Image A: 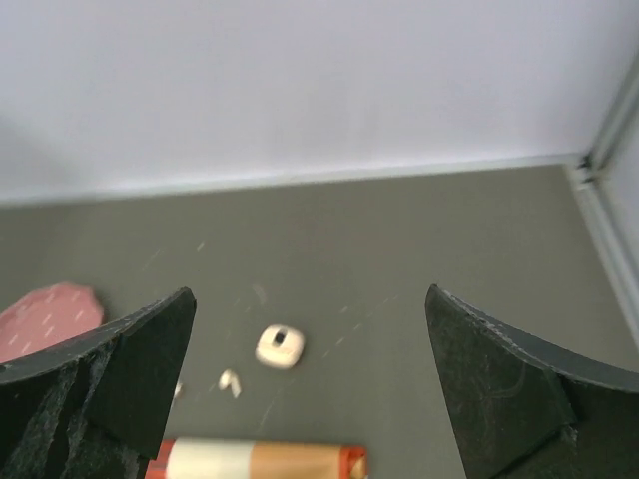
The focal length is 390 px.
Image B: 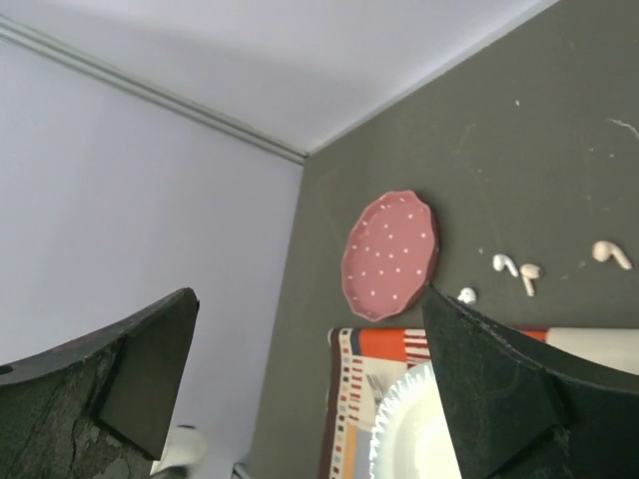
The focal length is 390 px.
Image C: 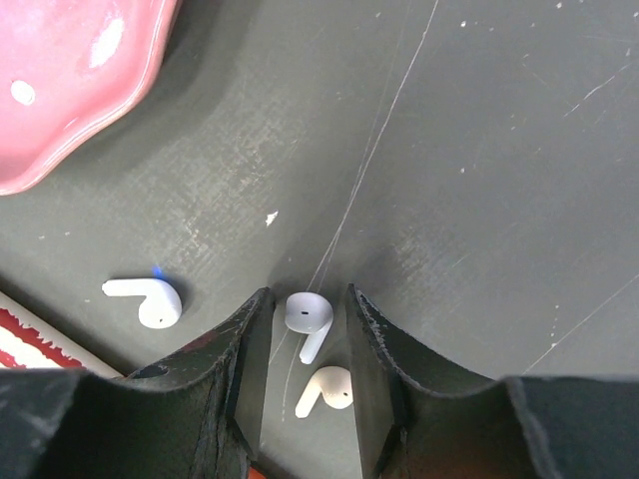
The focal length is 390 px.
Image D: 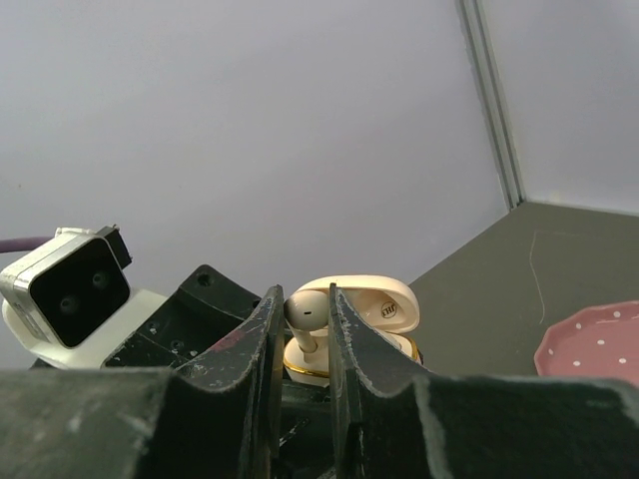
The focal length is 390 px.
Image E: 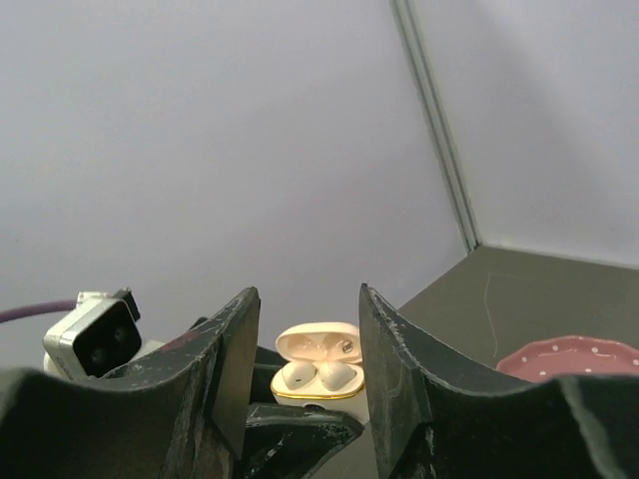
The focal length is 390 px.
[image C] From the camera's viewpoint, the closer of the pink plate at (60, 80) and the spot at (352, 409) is the pink plate at (60, 80).
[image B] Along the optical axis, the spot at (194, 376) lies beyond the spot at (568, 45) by 37 cm.
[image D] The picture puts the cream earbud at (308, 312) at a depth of 15 cm.
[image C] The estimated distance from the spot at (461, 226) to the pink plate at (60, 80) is 14 cm.
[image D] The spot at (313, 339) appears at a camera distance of 16 cm.
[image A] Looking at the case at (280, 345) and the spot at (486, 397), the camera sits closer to the spot at (486, 397).
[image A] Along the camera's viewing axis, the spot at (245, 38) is 49 cm out.
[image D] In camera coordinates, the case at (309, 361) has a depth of 16 cm.
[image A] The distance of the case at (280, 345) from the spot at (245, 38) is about 38 cm.
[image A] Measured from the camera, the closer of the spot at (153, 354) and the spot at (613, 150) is the spot at (153, 354).
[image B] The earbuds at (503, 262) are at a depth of 42 cm.
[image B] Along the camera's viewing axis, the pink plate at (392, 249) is 58 cm out.
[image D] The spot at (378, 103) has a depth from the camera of 66 cm.
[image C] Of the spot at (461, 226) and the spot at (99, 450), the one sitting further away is the spot at (461, 226).
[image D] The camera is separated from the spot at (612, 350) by 42 cm.
